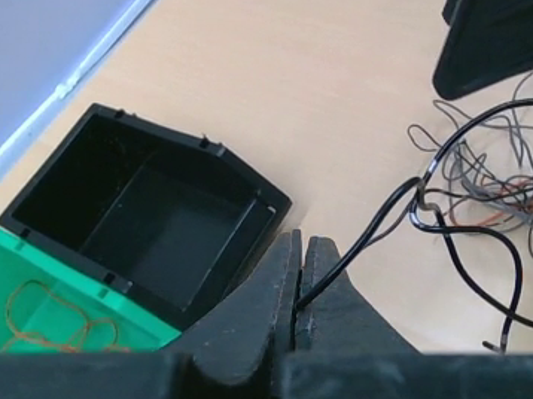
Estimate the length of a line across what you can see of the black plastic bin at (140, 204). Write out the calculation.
Physical size ~ 11.8 cm
Opposite edges: (104, 282), (189, 135)
Size in pixels = sqrt((189 - 104)**2 + (282 - 135)**2) = 170 px
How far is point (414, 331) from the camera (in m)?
0.388
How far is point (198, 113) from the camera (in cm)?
54.4
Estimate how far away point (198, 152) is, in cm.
42.1
